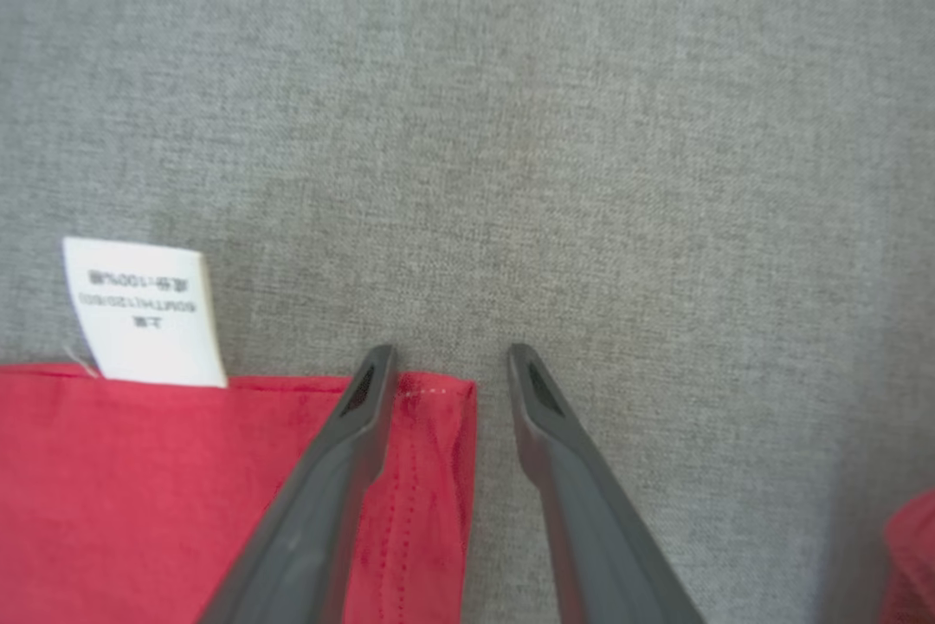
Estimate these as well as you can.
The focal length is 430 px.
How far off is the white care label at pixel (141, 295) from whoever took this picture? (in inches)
Approximately 3.1 in.
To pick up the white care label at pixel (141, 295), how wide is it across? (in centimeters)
Around 2.6 cm, I'd say.
